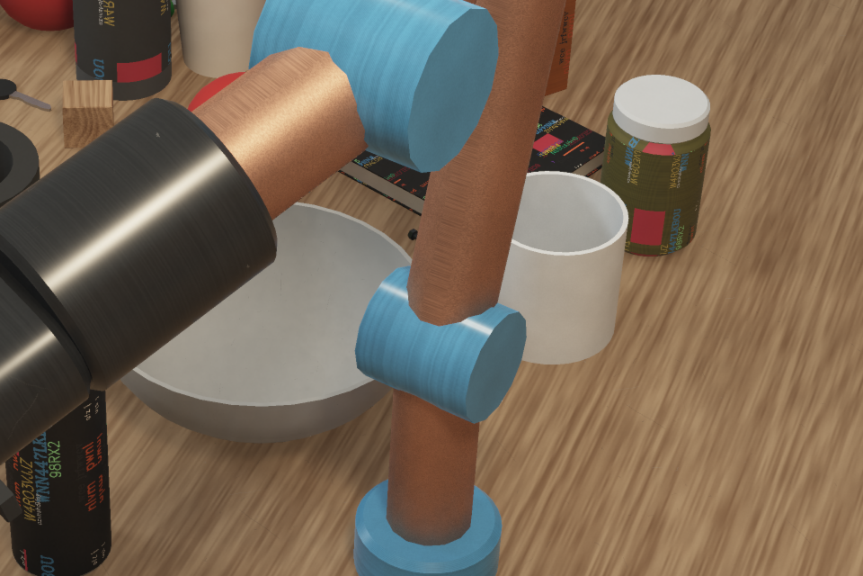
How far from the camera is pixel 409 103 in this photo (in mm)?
778

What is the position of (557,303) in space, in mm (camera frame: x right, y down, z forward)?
(75, 9, 1386)

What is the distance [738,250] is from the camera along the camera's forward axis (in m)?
1.516

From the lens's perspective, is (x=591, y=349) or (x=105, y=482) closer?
(x=105, y=482)

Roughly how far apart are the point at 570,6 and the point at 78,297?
3.009ft

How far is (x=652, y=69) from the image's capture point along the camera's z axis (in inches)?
66.33

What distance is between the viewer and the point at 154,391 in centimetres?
128.6

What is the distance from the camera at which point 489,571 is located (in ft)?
4.096

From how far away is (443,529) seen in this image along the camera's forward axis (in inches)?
48.37

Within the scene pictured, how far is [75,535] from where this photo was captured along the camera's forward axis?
4.025 ft

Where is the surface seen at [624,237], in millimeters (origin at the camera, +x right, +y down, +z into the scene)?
(114, -30, 1390)

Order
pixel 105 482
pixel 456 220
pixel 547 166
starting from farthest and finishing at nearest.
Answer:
pixel 547 166, pixel 105 482, pixel 456 220

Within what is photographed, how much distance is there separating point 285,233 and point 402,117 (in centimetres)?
65.2

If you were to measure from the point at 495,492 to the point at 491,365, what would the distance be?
178 millimetres

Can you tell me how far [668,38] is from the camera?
5.644 ft

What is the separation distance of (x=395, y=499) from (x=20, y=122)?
0.497 m

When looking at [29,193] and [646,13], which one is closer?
[29,193]
